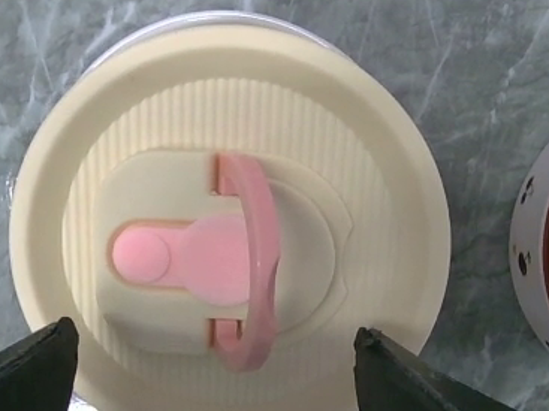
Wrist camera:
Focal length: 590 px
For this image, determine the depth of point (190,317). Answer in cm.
15.4 centimetres
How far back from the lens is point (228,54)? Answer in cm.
15.0 centimetres
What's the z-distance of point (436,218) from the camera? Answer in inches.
6.0 inches
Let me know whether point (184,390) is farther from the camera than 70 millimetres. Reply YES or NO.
YES
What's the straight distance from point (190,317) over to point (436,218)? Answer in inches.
2.7 inches
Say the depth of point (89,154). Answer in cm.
15.7 centimetres
